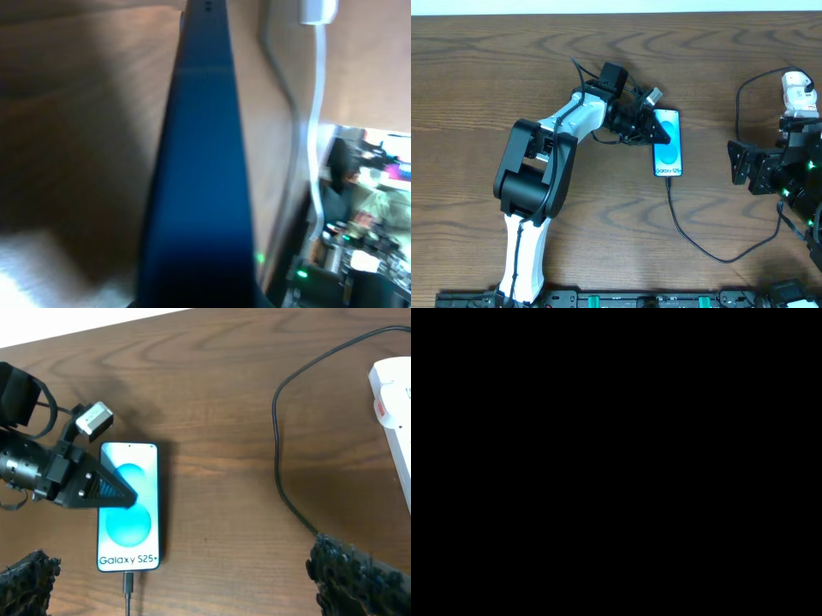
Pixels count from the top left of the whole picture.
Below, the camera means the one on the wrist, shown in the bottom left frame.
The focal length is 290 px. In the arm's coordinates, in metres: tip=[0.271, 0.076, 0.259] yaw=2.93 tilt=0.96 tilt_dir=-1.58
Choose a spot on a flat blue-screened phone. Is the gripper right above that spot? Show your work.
Flat blue-screened phone: pixel (126, 515)
Going straight down, the gripper lands at: (233, 607)
Offset right in the picture ≈ -0.114 m
Offset up in the picture ≈ 0.097 m
Picture right, in the arm's axes = (cos(yaw), sin(yaw)) = (cos(2.93), sin(2.93)) = (-0.978, 0.210)
Picture up, in the arm's axes = (-sin(yaw), cos(yaw)) = (-0.210, -0.978)
Move = offset right · picture right + offset up · picture up = -0.114 · (-0.978, 0.210) + 0.097 · (-0.210, -0.978) = (0.091, -0.119) m
New position = tip + move = (0.271, 0.076) + (0.091, -0.119) = (0.362, -0.043) m
Distance to move = √(0.091² + (-0.119)²) = 0.150 m
Lined up (within 0.02 m)? 0.150 ≥ 0.02, so no
